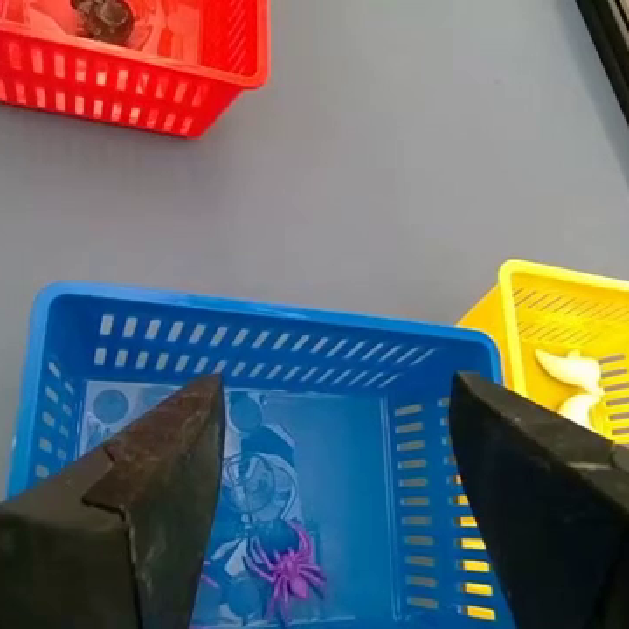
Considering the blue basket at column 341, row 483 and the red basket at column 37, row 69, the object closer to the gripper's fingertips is the blue basket.
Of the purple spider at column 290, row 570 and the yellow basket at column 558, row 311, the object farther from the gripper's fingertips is the yellow basket.
